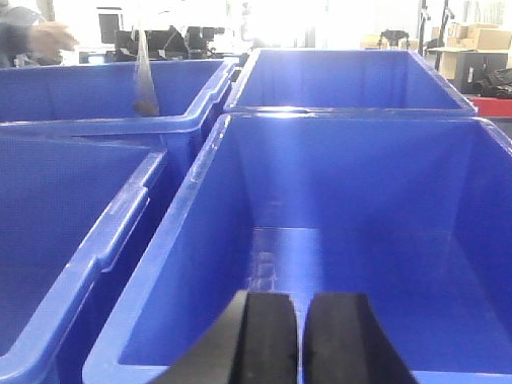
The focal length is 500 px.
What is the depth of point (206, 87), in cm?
68.8
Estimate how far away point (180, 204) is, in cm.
42.8
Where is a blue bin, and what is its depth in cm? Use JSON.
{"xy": [282, 80], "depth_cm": 108.5}
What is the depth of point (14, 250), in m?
0.612
